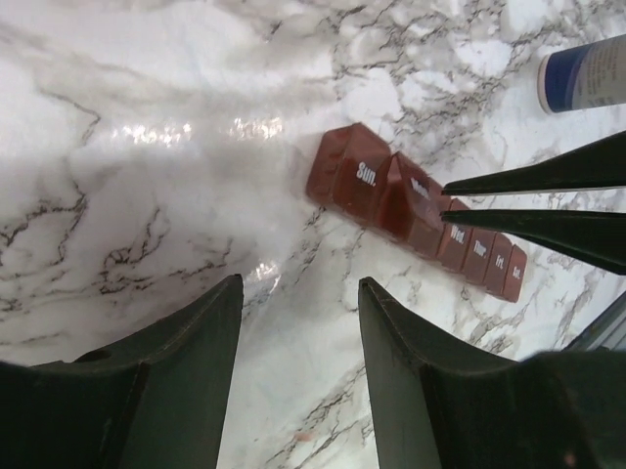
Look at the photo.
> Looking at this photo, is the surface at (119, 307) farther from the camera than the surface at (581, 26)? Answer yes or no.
no
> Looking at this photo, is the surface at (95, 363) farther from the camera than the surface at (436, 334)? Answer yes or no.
no
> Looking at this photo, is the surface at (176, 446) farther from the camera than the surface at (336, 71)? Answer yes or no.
no
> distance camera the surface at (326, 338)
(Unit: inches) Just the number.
7.8
